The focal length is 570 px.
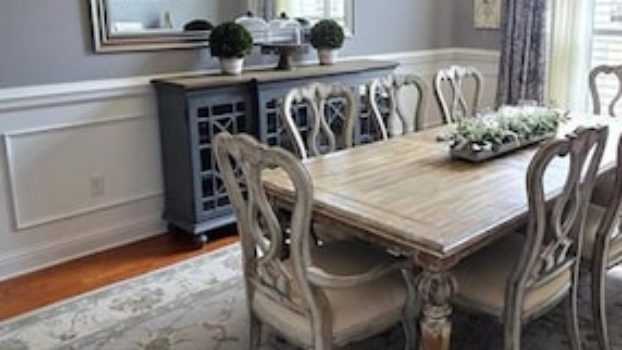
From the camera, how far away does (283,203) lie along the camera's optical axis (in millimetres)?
2002

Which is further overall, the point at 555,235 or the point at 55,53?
the point at 55,53

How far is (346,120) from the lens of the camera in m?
2.61

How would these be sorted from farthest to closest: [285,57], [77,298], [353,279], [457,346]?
[285,57], [77,298], [457,346], [353,279]

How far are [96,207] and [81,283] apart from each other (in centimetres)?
46

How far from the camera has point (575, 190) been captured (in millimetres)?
1686

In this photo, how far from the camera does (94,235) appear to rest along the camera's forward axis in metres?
3.46

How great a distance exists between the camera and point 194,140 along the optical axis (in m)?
3.29

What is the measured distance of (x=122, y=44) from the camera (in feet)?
10.7

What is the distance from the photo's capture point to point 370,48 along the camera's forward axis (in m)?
4.43

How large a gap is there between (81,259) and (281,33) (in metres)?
1.76

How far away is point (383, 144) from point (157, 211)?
5.40 ft

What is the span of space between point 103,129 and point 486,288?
2.32m

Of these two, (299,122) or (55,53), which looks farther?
(299,122)

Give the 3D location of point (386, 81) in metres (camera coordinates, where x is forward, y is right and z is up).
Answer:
(2.91, 0.40, 0.49)

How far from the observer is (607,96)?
3943mm

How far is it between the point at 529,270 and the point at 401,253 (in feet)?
1.33

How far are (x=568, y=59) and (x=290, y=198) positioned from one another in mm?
3147

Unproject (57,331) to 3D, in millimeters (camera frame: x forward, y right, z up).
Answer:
(2699, -1024, -631)

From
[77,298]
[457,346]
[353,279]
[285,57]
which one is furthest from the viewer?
[285,57]

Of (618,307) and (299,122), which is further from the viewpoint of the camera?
(299,122)

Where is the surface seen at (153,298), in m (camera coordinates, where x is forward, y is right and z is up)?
(2.91, -0.70, -0.56)

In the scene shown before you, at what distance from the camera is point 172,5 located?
11.0 ft
